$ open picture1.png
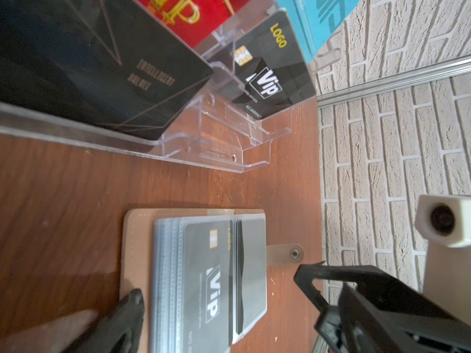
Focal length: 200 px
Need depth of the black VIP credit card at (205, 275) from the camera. 12.7 cm
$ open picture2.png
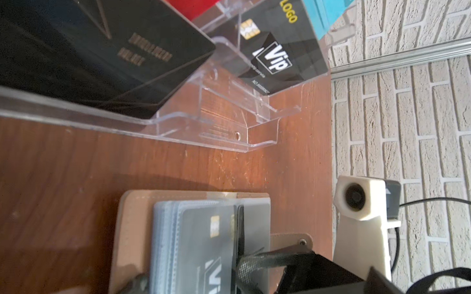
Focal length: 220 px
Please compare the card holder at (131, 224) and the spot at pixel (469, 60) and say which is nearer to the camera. the card holder at (131, 224)
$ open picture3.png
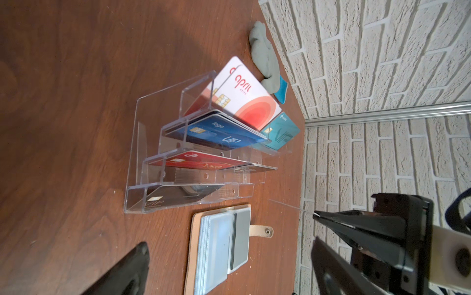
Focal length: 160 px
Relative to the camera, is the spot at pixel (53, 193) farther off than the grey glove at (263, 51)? no
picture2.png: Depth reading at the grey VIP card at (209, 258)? 12.7 cm
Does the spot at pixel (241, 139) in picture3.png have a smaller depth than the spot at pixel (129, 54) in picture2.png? no
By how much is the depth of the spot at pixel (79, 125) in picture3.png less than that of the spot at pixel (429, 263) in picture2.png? 38.7 cm
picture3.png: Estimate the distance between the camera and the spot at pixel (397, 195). 18.8 cm
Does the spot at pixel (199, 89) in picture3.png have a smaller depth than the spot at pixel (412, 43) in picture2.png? yes
